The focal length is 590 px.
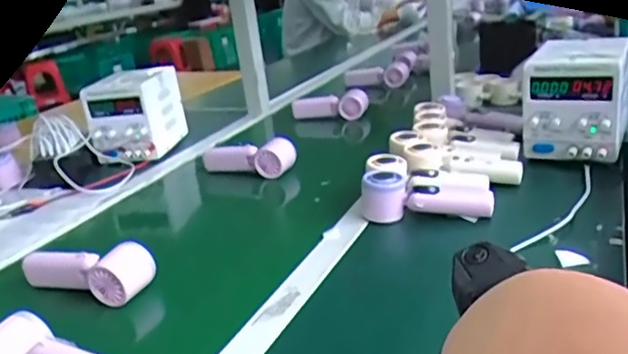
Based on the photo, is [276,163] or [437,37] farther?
[437,37]

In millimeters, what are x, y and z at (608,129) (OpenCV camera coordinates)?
(399, -65, 794)

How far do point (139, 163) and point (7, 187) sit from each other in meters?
0.236

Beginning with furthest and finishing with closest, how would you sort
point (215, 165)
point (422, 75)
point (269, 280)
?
point (422, 75) > point (269, 280) > point (215, 165)

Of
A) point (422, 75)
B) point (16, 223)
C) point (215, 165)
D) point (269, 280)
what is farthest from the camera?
point (422, 75)

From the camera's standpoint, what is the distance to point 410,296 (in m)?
0.675

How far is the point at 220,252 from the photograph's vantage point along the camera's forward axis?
1.276 meters

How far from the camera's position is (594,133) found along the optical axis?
795 millimetres

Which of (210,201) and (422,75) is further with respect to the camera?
(422,75)

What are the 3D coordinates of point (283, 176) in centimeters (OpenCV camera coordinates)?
(-5.4, -0.1, 103.5)

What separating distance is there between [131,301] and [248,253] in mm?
607

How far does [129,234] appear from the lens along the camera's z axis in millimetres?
1201

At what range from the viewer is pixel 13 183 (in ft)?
3.553

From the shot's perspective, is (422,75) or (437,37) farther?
(422,75)

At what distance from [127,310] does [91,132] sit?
0.552 m

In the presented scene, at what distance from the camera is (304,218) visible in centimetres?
106.1

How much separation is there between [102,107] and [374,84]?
2.604 feet

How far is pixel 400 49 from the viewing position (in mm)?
1817

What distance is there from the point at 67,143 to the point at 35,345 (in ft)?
2.068

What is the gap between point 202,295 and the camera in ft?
4.365

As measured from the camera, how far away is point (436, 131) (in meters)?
0.935

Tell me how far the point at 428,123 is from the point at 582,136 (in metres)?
0.250

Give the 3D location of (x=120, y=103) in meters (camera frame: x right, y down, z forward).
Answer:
(-0.364, -0.139, 1.102)
